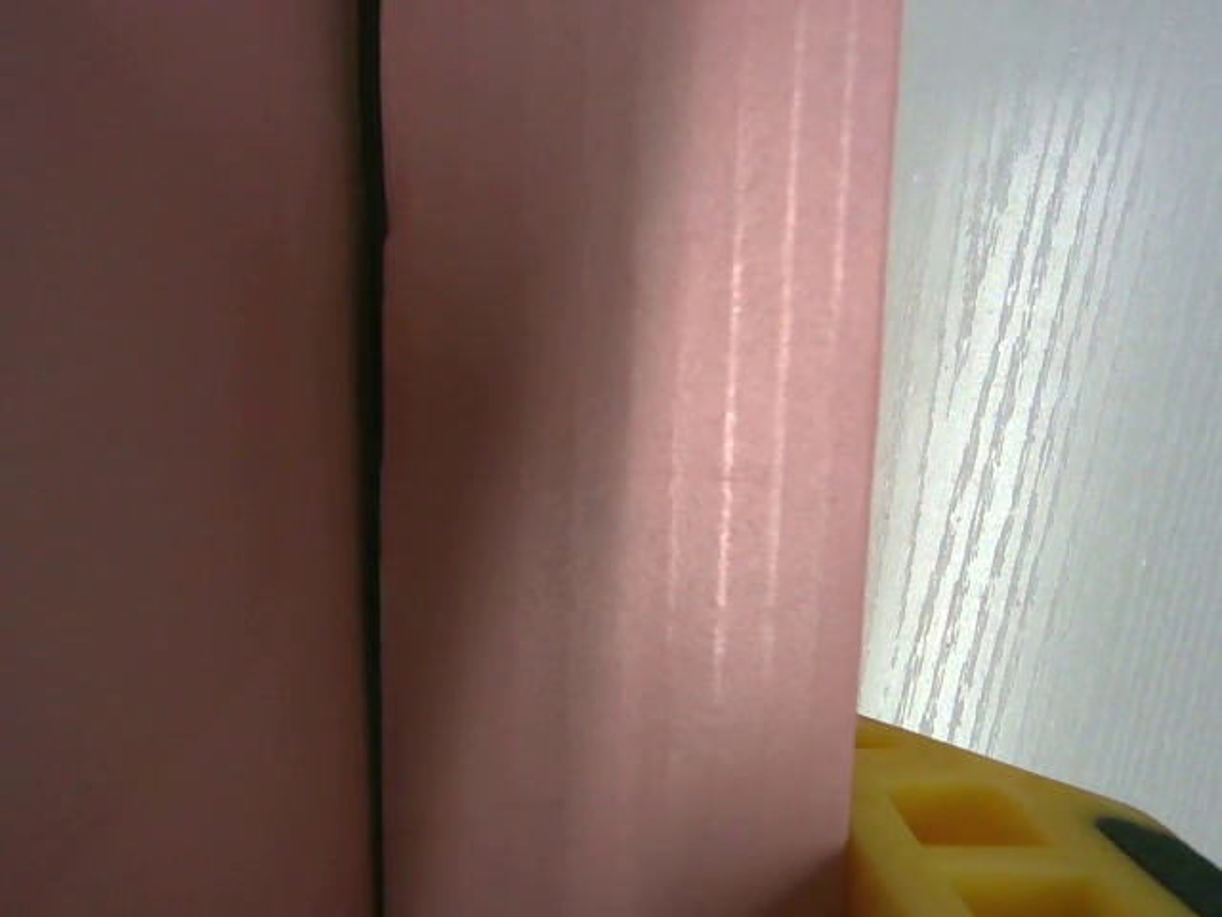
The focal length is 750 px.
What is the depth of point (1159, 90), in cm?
14.9
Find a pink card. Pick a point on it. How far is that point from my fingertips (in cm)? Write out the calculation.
Where the fingertips would meet: pixel (621, 736), depth ~ 9.3 cm
Pink card: pixel (638, 186), depth ~ 5.2 cm
Ahead = object depth - fingertip depth = 5.2 - 9.3 = -4.1 cm
Right of the fingertips ~ 0.0 cm
Down from the fingertips ~ -5.4 cm
Total distance = sqrt(ahead**2 + right**2 + down**2) = sqrt((-4.1)**2 + 0.0**2 + (-5.4)**2) = 6.8 cm
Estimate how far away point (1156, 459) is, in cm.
15.5
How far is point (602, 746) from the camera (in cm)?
5.8
